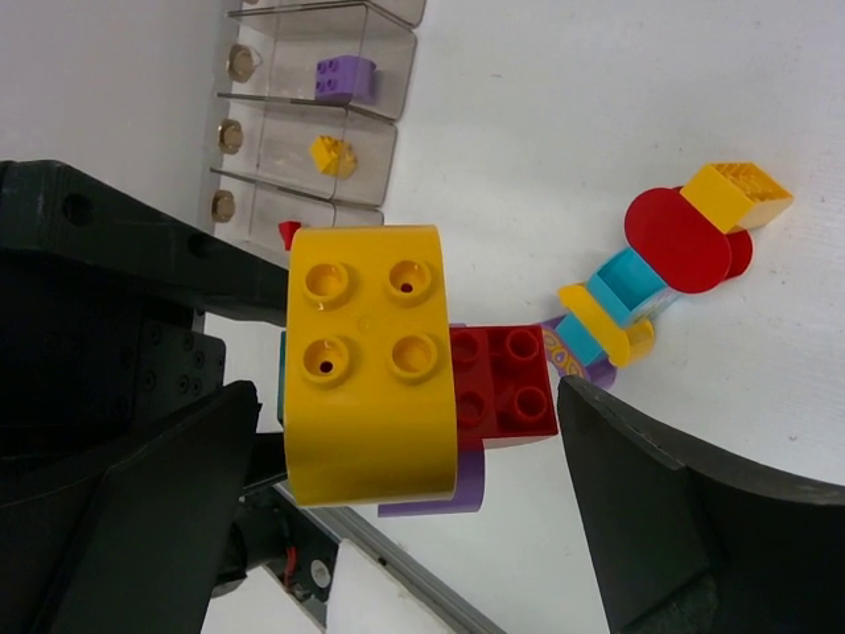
Prompt: Which direction, right or left, do you sweep the purple lego near [347, 75] to get it closer to the gripper, as the camera sees it?
Response: right

Prompt: Suppose a laser rangefinder on the camera measures both. Which reflection returns sooner, the yellow brick near [371, 425] or the purple lego near [347, 75]?
Response: the yellow brick

